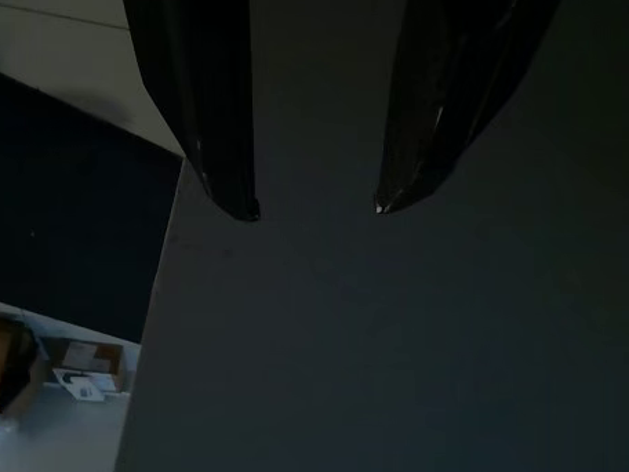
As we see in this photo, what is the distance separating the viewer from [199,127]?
0.261ft

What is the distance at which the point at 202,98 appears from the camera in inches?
2.95

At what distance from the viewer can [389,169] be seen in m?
0.10

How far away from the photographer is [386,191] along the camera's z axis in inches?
4.16
